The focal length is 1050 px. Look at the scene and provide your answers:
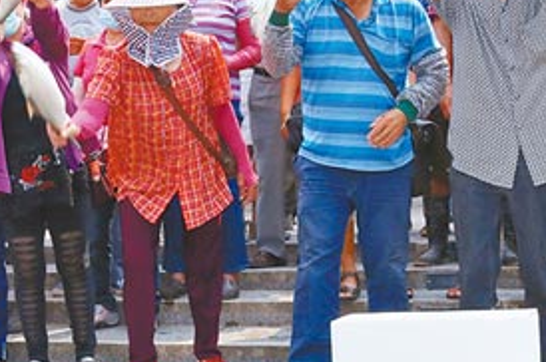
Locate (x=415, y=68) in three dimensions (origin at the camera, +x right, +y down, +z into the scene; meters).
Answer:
(0.69, -0.55, 5.25)

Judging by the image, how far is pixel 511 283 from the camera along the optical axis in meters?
6.56

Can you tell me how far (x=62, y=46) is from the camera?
5497 millimetres

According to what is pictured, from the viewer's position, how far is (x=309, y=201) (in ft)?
16.8

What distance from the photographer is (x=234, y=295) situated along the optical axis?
6418 mm

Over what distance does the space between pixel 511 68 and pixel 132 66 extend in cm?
181

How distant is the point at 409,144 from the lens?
5236mm

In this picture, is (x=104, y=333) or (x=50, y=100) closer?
(x=50, y=100)

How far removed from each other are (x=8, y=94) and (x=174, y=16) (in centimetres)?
101

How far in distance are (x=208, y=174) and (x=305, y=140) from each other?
527mm

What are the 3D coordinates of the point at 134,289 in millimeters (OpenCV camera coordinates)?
(-686, 539, 5150)

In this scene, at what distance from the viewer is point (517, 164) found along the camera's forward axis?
4934mm

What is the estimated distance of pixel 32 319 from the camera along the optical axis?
5519mm

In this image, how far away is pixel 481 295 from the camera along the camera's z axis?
5011mm

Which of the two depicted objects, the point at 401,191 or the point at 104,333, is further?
the point at 104,333

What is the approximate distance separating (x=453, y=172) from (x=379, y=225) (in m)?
0.43

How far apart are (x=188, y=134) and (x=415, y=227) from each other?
130 inches

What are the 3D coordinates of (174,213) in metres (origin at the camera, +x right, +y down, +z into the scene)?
(-0.57, 0.19, 6.05)

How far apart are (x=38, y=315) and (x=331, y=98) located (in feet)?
6.40

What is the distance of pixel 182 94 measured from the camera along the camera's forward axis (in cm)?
523

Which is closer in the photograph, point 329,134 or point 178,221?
point 329,134
